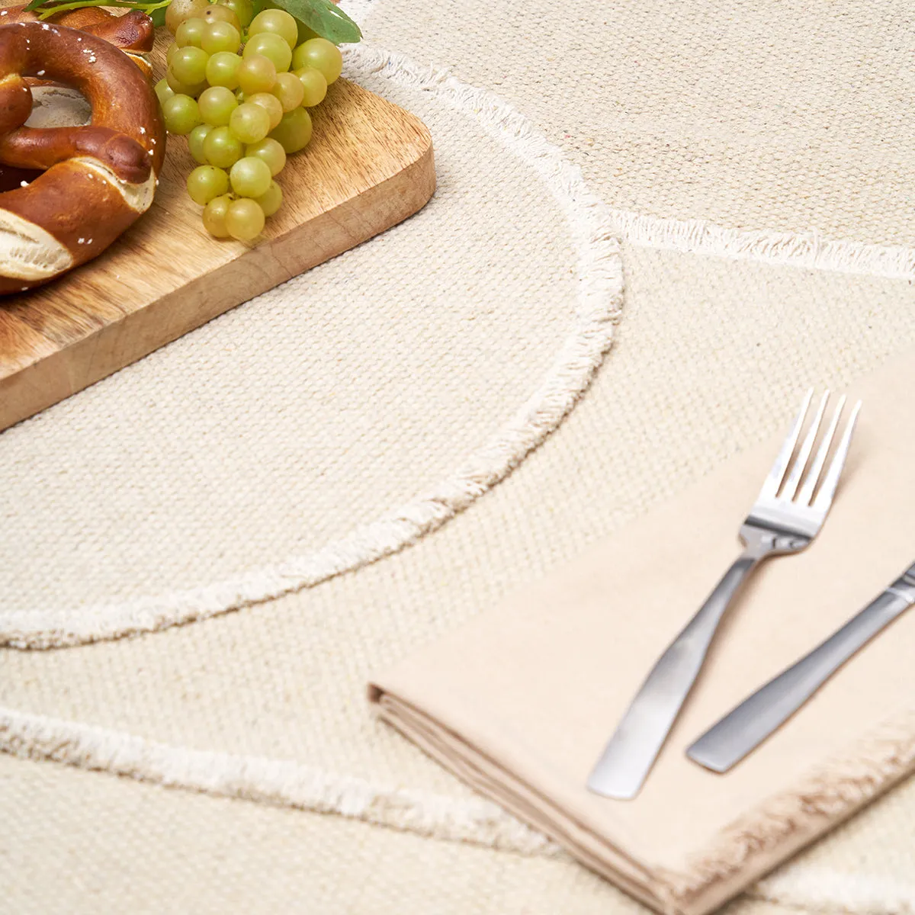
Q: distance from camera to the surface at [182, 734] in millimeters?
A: 572 millimetres.
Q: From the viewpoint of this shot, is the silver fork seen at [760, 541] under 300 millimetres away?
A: No.
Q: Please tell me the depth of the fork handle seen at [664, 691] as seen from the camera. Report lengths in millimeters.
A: 533 millimetres.
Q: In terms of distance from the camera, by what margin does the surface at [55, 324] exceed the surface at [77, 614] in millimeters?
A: 98 millimetres.
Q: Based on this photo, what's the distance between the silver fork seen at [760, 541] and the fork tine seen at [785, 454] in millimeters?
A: 44 millimetres.
